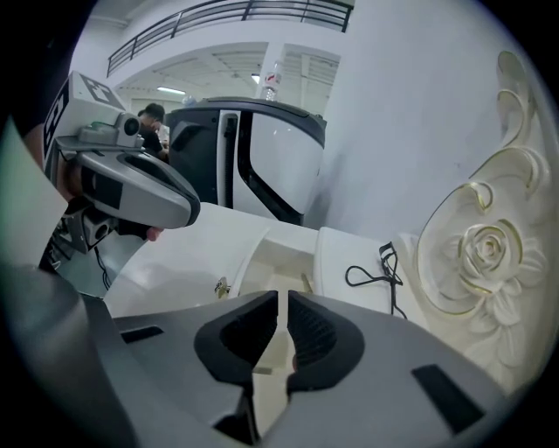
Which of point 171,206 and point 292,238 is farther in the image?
point 292,238

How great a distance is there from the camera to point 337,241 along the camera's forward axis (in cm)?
16.6

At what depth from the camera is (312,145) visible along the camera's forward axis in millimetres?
411

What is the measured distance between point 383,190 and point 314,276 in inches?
11.37

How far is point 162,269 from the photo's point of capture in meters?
0.162

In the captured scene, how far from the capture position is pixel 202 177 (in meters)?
0.447

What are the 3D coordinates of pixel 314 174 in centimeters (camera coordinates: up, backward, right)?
(21.1, -50.5, 12.8)

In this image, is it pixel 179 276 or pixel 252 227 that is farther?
pixel 252 227

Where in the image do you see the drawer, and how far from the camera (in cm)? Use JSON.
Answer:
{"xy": [279, 263], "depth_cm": 19.8}

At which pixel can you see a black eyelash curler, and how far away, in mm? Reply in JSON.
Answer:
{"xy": [392, 279], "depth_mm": 113}

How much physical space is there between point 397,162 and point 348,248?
0.815 feet

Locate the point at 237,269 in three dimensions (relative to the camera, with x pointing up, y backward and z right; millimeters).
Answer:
(-69, -204, -75)

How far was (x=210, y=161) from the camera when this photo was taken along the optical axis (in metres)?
0.412

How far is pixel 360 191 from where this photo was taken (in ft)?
1.229

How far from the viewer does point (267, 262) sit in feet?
0.654

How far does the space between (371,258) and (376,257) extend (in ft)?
0.036

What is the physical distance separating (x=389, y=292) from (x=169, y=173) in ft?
0.815

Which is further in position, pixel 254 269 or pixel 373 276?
pixel 254 269

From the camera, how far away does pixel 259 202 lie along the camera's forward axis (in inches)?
19.13
